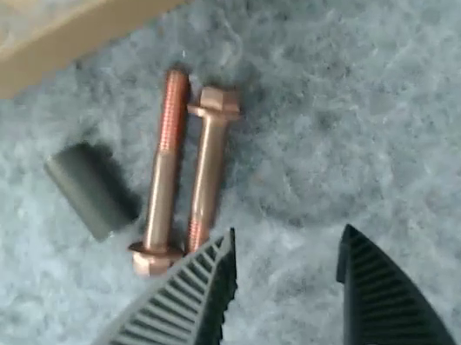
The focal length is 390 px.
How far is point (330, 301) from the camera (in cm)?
15.1
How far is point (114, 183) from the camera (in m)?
0.150
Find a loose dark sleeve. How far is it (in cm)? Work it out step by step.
Location: (90, 189)
Opposite edges: (67, 148), (124, 227)
Size in the image = √((124 − 67)² + (227 − 148)²) = 97 px
Physical size ≈ 3.5 cm
Depth = focal length × physical size / size in the image = 390 × 3.5 / 97 = 14.1 cm
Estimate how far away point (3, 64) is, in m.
0.135
